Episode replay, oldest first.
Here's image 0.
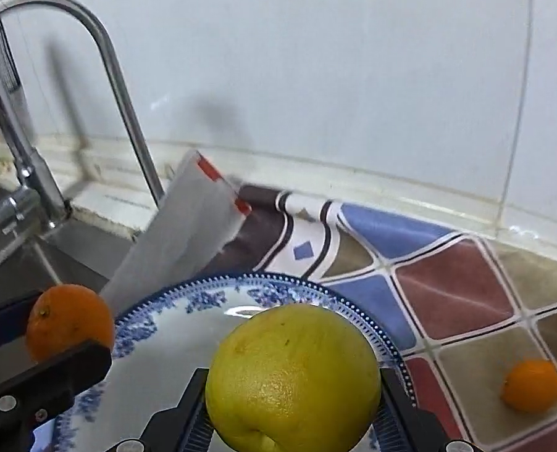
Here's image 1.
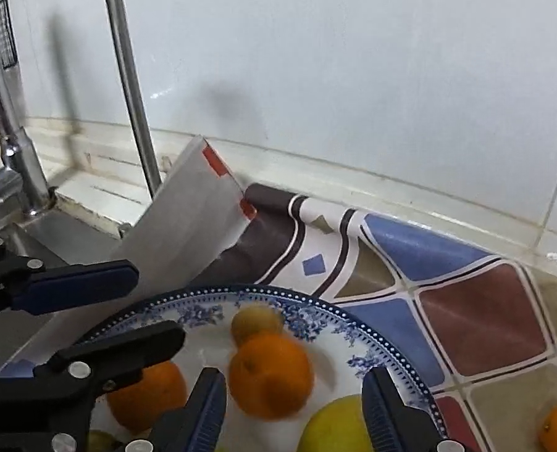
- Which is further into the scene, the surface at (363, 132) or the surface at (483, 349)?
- The surface at (363, 132).
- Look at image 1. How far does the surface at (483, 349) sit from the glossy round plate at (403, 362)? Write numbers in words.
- Six centimetres.
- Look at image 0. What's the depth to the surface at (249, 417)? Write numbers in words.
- Nine centimetres.
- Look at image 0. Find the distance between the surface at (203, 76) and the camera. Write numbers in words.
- Thirty centimetres.
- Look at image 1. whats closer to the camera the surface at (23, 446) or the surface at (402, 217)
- The surface at (23, 446).
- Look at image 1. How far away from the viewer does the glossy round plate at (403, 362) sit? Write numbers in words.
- Eighteen centimetres.
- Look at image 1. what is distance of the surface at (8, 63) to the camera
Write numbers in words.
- Forty-four centimetres.
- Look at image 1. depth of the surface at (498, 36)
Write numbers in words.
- Sixteen centimetres.
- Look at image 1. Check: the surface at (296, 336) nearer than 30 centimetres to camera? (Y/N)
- Y.
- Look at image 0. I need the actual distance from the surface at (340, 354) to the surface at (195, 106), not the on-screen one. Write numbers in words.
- Twenty-nine centimetres.
